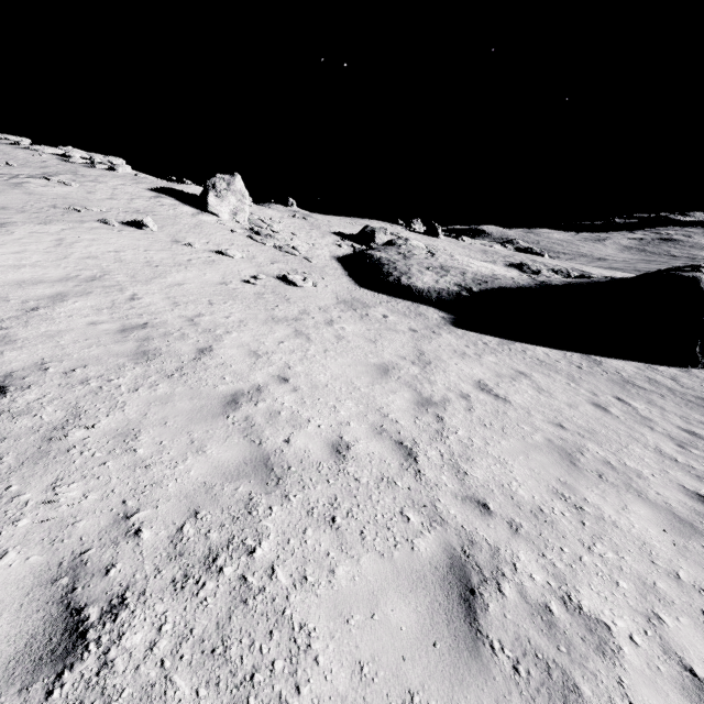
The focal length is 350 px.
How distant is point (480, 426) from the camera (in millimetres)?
6766

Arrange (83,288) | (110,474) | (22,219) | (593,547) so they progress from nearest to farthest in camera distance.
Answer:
(110,474)
(593,547)
(83,288)
(22,219)

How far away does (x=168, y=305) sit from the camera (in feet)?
33.3

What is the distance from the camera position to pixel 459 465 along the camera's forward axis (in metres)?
5.30

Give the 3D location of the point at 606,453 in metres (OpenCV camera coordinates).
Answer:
(4.82, 1.93, 6.66)

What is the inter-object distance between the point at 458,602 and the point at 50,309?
32.7 ft

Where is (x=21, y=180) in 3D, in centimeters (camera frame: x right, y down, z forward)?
(-1905, -986, 2028)

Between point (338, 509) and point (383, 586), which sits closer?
point (383, 586)

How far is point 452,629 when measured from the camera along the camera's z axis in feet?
9.54

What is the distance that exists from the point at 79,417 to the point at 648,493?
334 inches

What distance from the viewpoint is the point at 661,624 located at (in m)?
3.32

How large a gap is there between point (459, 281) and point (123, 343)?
59.4 ft

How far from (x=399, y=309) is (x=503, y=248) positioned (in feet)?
238

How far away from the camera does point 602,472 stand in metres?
5.92

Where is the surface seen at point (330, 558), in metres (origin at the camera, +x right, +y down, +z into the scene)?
(-0.20, 1.96, 3.34)

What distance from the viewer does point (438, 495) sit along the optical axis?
4.54 metres

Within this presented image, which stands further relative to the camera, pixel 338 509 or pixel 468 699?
pixel 338 509

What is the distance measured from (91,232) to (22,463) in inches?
585

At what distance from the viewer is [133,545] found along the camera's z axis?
3.14m

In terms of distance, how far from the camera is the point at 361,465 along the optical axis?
484 cm

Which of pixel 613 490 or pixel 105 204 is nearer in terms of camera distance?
pixel 613 490

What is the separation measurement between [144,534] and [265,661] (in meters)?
1.61

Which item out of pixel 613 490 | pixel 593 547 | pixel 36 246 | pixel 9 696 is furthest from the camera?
pixel 36 246
